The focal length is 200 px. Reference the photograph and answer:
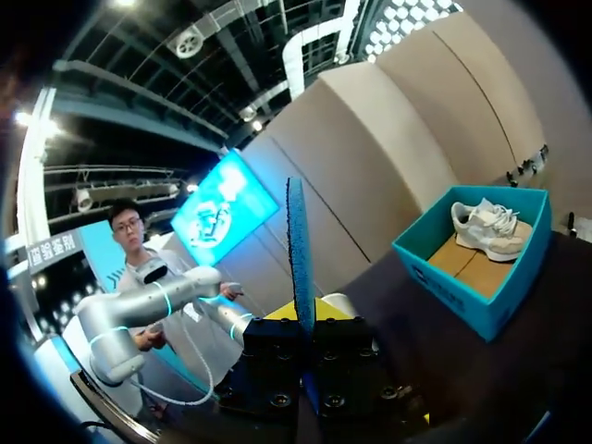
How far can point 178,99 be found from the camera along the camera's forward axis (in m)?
3.030

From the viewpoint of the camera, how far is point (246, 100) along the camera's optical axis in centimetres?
467.2

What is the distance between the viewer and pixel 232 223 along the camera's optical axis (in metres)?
1.574

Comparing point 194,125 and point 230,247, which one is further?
point 194,125

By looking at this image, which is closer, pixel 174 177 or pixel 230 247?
pixel 230 247

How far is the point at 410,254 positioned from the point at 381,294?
22.2cm

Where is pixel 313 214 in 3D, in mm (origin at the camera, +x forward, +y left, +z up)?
(1821, -39, 127)

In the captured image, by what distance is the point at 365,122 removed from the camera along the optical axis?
1.295 m

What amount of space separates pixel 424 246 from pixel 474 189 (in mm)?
242

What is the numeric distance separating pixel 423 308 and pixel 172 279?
697 mm

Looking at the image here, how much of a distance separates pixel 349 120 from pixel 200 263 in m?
1.831

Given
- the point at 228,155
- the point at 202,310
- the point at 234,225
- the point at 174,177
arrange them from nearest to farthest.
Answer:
the point at 202,310, the point at 228,155, the point at 234,225, the point at 174,177

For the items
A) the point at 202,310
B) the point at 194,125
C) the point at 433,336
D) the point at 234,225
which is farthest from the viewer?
the point at 194,125

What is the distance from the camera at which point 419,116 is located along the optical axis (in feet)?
4.883

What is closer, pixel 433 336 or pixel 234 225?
pixel 433 336

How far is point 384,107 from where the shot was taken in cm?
135.7

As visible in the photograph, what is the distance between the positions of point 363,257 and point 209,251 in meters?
1.512

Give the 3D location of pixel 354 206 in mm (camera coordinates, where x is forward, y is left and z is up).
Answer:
(1699, -408, 186)

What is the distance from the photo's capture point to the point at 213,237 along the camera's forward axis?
5.324ft

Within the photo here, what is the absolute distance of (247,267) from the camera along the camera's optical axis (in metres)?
2.055

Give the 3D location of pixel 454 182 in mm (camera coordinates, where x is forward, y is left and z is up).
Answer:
(1602, -1541, 476)

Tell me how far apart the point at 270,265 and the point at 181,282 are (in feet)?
5.382

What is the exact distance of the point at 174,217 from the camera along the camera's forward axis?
1607 mm
